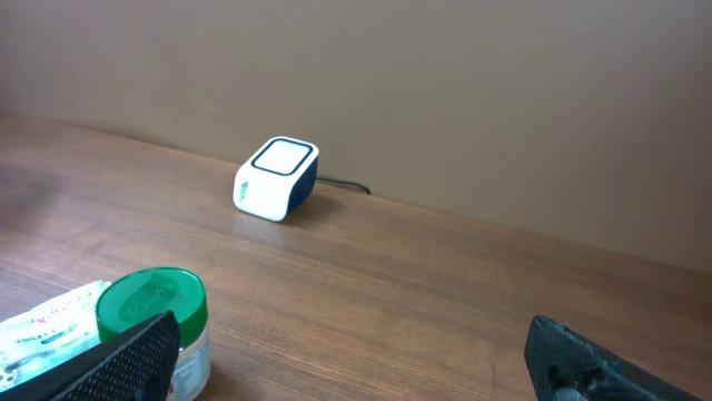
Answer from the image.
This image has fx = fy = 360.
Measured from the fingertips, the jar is 8.0 inches away.
